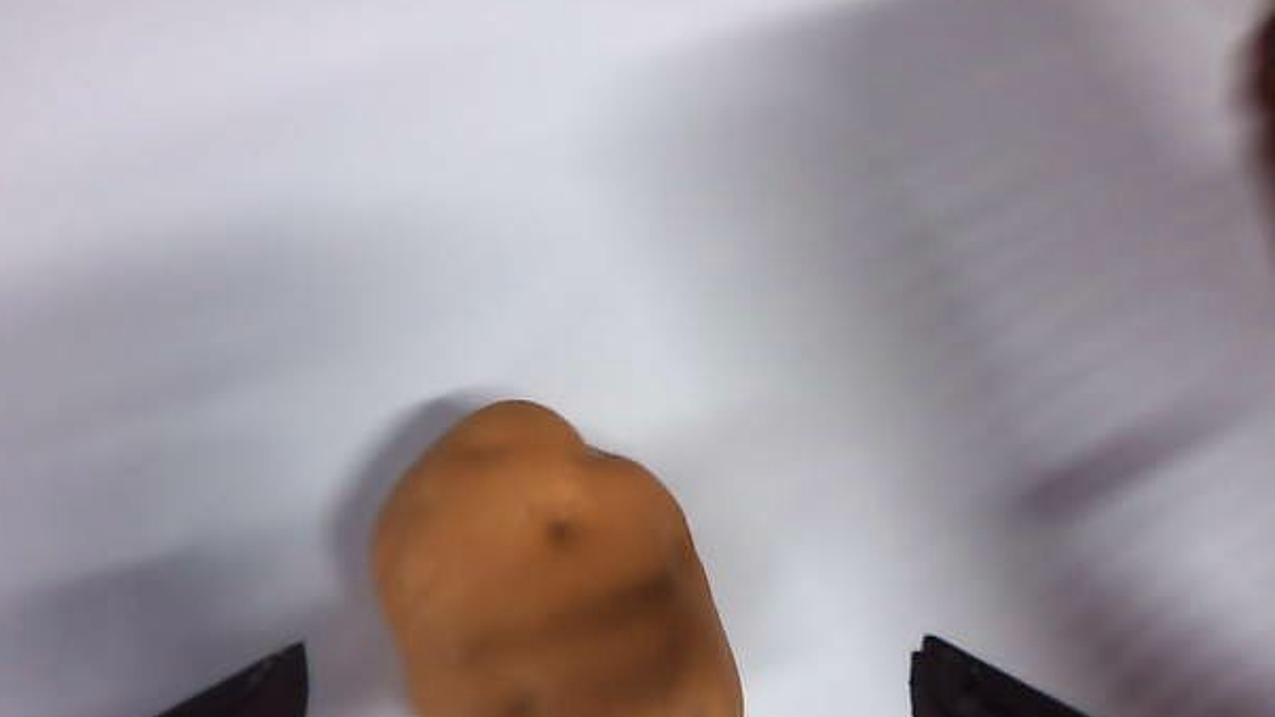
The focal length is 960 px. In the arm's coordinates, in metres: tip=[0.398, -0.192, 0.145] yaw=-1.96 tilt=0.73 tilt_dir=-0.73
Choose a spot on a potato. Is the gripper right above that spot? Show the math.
Potato: pixel (559, 616)
Where the gripper would land: (530, 710)
Error right in the picture ≈ 0.005 m
Error up in the picture ≈ 0.018 m
Picture right, in the arm's axes = (cos(yaw), sin(yaw)) = (cos(-1.96), sin(-1.96)) = (-0.379, -0.925)
Picture up, in the arm's axes = (-sin(yaw), cos(yaw)) = (0.925, -0.379)
Move = error right × picture right + error up × picture up = 0.005 × (-0.379, -0.925) + 0.018 × (0.925, -0.379) = (0.015, -0.011) m
New position = tip + move = (0.398, -0.192) + (0.015, -0.011) = (0.413, -0.203) m
Length of the move = √(0.015² + (-0.011)²) = 0.019 m
Lined up (within 0.02 m)? 0.019 < 0.02, so yes
